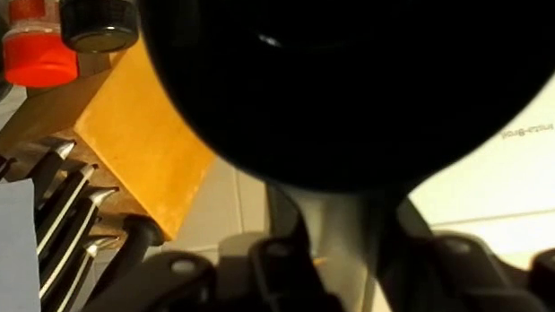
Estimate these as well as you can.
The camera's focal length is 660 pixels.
The spot at pixel <181, 170> lies at roughly 50.9 centimetres from the camera.
Measured from the camera, the closer of the spot at pixel <8, 88> and the spot at pixel <60, 160> is the spot at pixel <60, 160>.
Looking through the camera, the spot at pixel <138, 229> is about 48.3 centimetres away.
The distance of the spot at pixel <8, 88> from the spot at pixel <181, 170> is about 16.9 centimetres.
The spot at pixel <51, 34> is at a depth of 38.7 centimetres.
Out of the spot at pixel <484, 177> and the spot at pixel <316, 229>, the one further from the camera is the spot at pixel <484, 177>.
